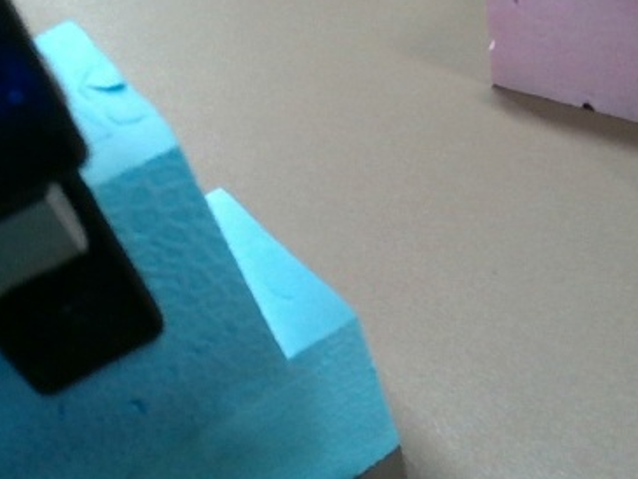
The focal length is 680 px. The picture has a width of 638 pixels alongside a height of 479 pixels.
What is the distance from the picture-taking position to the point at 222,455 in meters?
0.144

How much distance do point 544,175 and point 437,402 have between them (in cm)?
9.5

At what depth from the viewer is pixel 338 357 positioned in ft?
0.488

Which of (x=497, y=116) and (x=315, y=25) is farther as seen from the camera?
(x=315, y=25)

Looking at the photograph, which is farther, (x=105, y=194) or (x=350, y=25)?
(x=350, y=25)

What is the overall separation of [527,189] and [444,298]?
0.053m

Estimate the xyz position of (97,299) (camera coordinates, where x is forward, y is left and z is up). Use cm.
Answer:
(9.2, 3.1, -0.8)

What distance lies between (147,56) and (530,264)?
24.9 cm

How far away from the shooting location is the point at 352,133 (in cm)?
28.4

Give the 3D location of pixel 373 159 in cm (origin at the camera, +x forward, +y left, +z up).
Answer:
(27.0, -2.0, 3.1)

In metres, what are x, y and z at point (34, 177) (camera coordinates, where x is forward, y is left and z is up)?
(0.067, 0.029, 0.006)

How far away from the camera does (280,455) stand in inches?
6.19

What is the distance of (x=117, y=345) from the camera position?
9.9 cm

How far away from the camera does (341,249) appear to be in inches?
9.51

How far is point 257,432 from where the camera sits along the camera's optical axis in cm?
14.7

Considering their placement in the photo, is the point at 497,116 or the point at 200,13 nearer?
the point at 497,116

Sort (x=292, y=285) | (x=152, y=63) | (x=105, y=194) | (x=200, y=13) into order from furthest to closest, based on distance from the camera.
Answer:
1. (x=200, y=13)
2. (x=152, y=63)
3. (x=292, y=285)
4. (x=105, y=194)

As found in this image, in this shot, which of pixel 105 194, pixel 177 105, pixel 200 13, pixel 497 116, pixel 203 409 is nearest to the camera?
pixel 105 194

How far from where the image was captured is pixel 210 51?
35.9cm

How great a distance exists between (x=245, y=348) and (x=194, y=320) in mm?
16

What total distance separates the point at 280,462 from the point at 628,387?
9.4cm

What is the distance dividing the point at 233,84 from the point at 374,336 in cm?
17.0

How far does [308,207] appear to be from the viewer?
0.260 m
